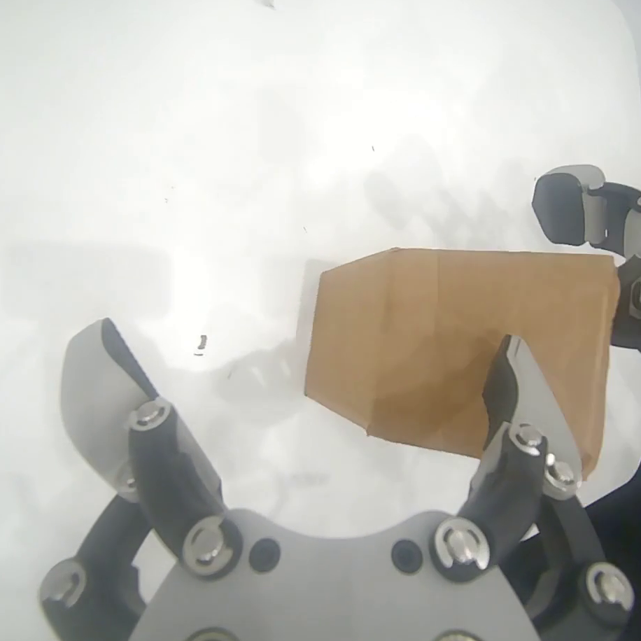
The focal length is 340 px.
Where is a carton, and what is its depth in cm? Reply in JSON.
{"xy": [465, 318], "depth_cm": 13.2}
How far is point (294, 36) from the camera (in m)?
0.199
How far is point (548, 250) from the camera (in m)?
0.306
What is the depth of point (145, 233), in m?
0.168
